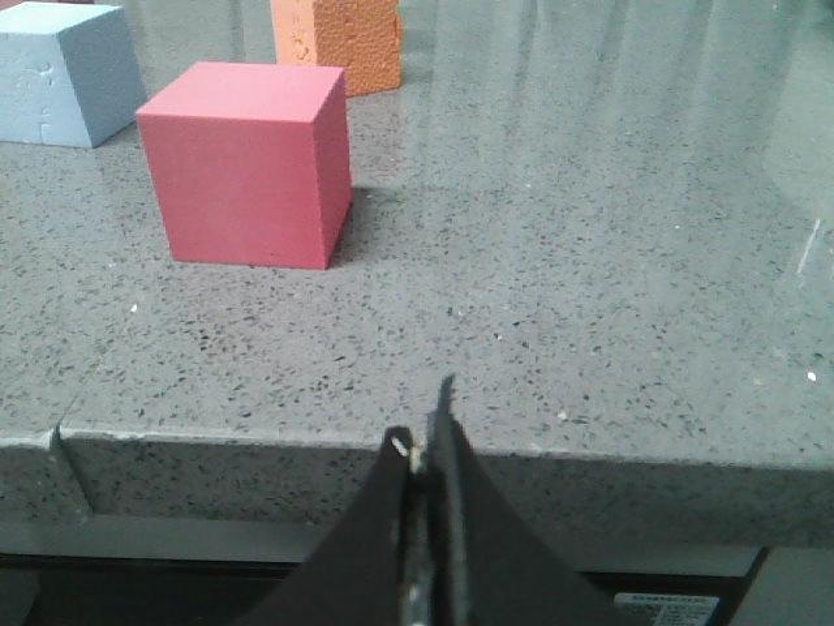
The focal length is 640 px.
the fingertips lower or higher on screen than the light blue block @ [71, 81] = lower
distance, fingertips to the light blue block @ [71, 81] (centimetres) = 30.5
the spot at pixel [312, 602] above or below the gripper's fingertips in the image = below
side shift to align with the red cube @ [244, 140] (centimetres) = 6.2 left
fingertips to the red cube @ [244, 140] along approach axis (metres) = 0.128
